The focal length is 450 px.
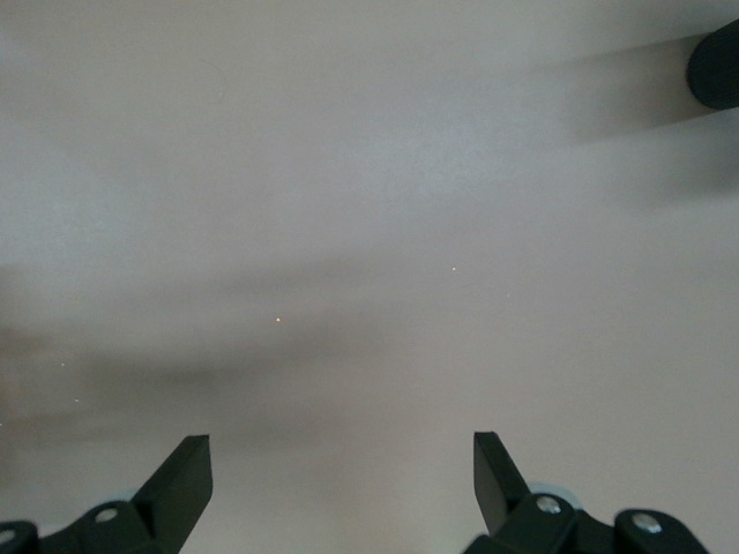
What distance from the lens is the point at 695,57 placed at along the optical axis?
536 mm

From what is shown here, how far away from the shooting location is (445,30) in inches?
21.34

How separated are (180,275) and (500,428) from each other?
1.606 feet

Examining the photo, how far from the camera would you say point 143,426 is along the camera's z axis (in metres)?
0.634

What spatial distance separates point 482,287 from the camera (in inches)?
23.42

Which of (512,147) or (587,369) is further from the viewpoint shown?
(587,369)

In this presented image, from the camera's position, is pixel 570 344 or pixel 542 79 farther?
pixel 570 344

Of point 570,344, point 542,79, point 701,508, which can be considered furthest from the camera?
point 701,508

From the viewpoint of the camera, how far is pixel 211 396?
2.051 feet

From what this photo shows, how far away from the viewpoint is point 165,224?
1.919 feet

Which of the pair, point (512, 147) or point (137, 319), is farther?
point (137, 319)

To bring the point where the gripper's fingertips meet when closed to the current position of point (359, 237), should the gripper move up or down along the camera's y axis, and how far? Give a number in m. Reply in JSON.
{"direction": "up", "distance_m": 0.114}

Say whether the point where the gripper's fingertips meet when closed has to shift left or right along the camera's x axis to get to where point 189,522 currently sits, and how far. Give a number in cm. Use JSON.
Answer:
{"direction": "left", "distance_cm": 4.5}

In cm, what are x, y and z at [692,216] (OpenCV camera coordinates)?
(41.6, -8.1, 57.6)

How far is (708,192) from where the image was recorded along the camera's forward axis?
1.873ft

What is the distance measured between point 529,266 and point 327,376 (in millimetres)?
311

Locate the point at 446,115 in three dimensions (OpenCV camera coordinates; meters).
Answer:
(0.093, -0.204, 0.559)

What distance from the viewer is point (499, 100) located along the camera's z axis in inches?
21.86

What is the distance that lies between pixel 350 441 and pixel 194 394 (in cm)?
22.9

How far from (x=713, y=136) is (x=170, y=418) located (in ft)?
2.673

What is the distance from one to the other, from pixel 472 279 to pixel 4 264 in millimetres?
629

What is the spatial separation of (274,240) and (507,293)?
31.7 centimetres

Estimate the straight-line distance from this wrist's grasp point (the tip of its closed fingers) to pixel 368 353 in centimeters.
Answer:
45.0

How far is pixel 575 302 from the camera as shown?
59.7cm

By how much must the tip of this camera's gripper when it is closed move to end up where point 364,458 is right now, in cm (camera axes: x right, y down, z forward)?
(-0.1, 19.8, 47.5)

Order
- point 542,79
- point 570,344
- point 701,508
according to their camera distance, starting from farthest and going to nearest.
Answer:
point 701,508
point 570,344
point 542,79

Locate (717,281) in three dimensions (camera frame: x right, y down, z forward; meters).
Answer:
(0.460, 0.003, 0.590)
